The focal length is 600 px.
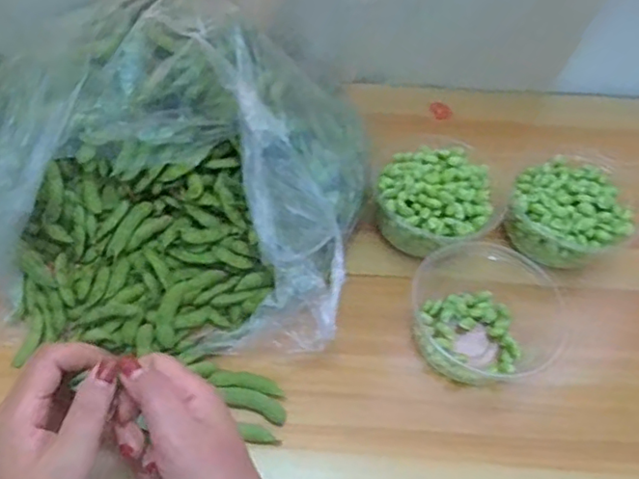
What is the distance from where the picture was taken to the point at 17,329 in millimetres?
445

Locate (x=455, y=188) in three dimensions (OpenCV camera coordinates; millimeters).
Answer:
(111, -41, 520)

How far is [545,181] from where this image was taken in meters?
0.553

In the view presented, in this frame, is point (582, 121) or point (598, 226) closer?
point (598, 226)

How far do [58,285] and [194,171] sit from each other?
0.147 m

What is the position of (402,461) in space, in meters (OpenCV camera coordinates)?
(0.062, 0.170, 0.454)

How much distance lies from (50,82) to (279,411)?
0.317m

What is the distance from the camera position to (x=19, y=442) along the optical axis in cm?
31.3

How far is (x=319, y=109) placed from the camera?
0.538 m

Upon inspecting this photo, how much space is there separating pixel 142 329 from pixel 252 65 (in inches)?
9.03

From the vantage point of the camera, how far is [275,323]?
45.0 centimetres

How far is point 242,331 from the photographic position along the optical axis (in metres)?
0.456

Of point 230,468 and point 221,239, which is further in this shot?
point 221,239

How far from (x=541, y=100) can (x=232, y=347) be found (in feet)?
1.537

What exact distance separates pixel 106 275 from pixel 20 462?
18.9 centimetres

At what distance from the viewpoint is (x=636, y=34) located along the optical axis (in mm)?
649

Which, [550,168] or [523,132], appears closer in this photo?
[550,168]

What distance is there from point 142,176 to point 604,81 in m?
0.506

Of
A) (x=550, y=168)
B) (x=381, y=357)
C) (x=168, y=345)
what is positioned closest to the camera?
(x=168, y=345)

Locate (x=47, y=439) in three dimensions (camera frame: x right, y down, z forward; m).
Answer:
(-0.157, 0.115, 0.323)

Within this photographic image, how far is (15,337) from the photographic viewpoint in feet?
1.450

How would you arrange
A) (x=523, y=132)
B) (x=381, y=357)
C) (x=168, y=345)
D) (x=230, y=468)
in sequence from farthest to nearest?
(x=523, y=132) > (x=381, y=357) > (x=168, y=345) > (x=230, y=468)

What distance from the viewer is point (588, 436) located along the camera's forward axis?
1.586 ft
